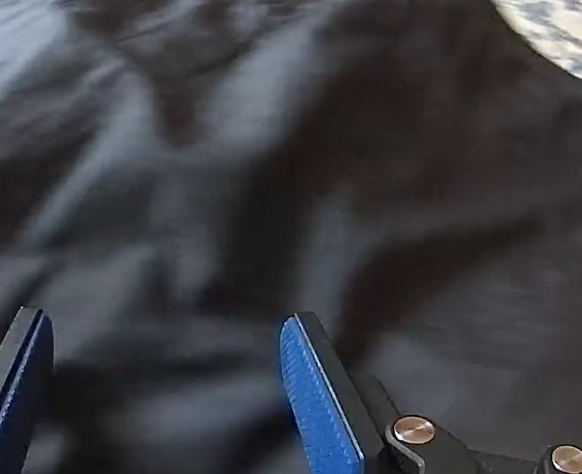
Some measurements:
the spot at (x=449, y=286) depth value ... 15.8 cm
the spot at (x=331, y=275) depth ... 15.3 cm
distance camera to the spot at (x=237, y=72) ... 20.0 cm
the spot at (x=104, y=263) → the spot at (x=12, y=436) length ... 6.8 cm
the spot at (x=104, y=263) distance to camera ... 13.8 cm
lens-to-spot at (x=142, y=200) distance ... 14.9 cm
